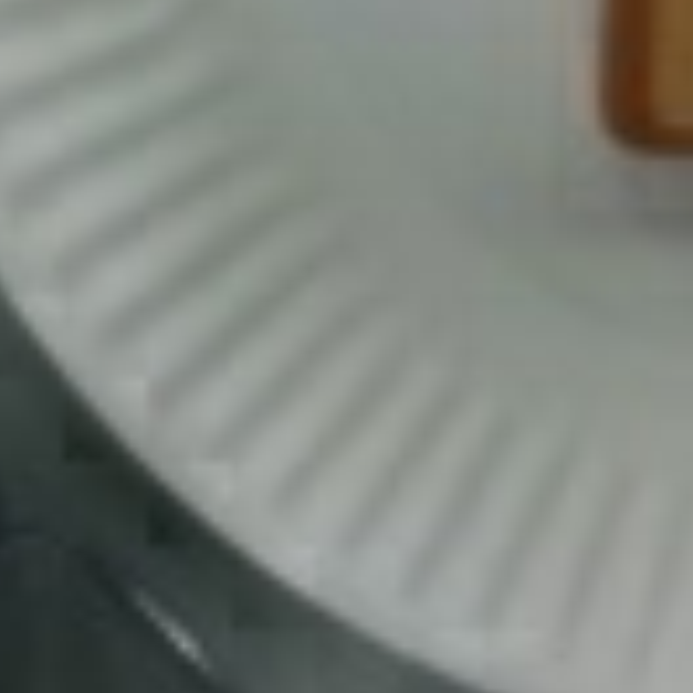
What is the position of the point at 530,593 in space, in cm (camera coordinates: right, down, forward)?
(2.1, 2.8, 18.2)

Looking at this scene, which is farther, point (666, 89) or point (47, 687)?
point (47, 687)

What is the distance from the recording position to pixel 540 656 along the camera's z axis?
0.182m

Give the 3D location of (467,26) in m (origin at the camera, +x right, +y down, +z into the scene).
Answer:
(0.013, -0.035, 0.177)

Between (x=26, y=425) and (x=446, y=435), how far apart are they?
2.24 inches

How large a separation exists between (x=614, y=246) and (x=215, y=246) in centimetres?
4.5

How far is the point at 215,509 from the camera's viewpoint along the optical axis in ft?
0.596

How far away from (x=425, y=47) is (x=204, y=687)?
0.296 feet

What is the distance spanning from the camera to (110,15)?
173 millimetres

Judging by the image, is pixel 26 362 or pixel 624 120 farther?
pixel 26 362

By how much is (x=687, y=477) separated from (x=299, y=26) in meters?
0.068

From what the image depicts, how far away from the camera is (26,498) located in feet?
0.682

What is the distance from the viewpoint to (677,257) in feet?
0.595

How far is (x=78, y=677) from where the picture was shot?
0.690 ft

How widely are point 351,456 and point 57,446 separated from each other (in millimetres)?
44

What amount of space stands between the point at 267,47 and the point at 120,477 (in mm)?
60

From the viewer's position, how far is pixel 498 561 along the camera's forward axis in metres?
0.183

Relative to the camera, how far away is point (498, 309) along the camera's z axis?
0.605 feet

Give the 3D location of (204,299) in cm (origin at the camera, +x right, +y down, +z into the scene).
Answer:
(-1.6, -0.5, 17.9)

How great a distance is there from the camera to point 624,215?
7.13 inches

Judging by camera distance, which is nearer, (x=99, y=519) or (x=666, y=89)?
(x=666, y=89)
